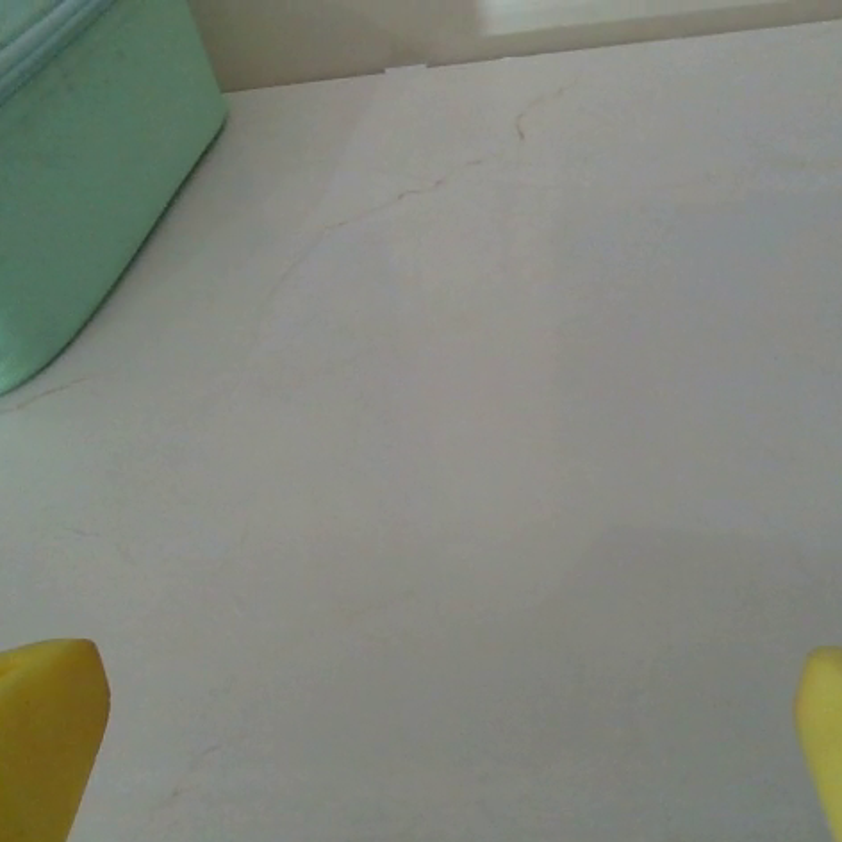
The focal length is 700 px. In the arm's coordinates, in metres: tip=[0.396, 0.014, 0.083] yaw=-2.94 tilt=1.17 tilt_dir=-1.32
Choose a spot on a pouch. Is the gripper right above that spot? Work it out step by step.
Pouch: at (18, 197)
Going straight down, the gripper lands at: (488, 800)
Gap right in the image: about -0.145 m
Gap up in the image: about 0.170 m
Image right, in the arm's axes = (cos(yaw), sin(yaw)) = (cos(-2.94), sin(-2.94)) = (-0.980, -0.200)
Image up, in the arm's axes = (-sin(yaw), cos(yaw)) = (0.200, -0.980)
Move = gap right * image right + gap up * image up = -0.145 * (-0.980, -0.200) + 0.170 * (0.200, -0.980) = (0.176, -0.138) m
New position = tip + move = (0.396, 0.014) + (0.176, -0.138) = (0.572, -0.124) m
Distance to move = sqrt(0.176^2 + (-0.138)^2) = 0.224 m
Lined up (within 0.02 m)? 0.224 >= 0.02, so no
